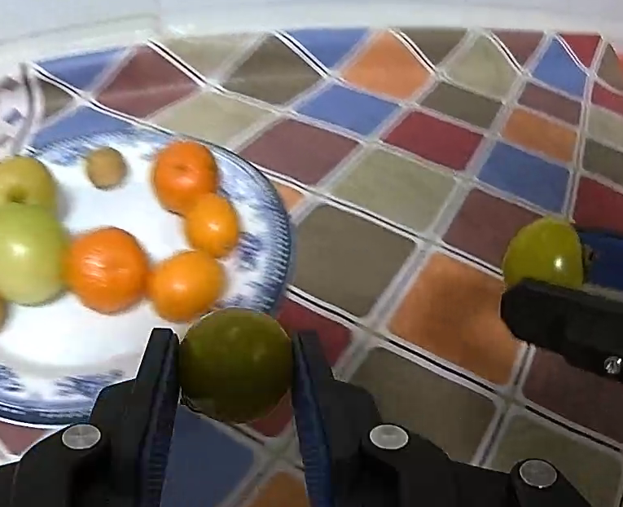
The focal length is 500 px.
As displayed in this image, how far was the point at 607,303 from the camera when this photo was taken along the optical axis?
115 millimetres

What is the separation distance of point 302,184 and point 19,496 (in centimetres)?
27.2

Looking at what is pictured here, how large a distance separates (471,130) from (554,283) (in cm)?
27.9

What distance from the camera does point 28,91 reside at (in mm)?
357

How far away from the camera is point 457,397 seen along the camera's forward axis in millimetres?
216

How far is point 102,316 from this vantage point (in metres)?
0.226

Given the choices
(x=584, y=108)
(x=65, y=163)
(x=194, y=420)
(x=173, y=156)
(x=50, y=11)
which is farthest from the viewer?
(x=584, y=108)

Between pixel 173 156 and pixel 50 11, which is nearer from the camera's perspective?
pixel 173 156

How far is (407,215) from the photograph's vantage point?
0.303 metres

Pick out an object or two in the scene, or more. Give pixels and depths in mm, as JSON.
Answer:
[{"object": "dark green tomato", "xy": [234, 376], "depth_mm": 112}, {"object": "blue-patterned plate", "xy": [263, 223], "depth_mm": 271}]

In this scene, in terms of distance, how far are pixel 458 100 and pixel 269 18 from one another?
185 millimetres

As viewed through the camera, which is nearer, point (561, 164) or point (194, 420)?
point (194, 420)

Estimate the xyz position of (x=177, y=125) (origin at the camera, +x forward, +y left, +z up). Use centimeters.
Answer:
(36.0, 10.0, 9.7)

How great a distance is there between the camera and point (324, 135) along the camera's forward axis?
1.184 ft

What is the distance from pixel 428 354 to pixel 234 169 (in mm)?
160

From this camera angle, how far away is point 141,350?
0.213m

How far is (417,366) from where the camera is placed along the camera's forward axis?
8.93 inches

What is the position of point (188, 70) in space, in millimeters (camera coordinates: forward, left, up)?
(393, 101, 154)
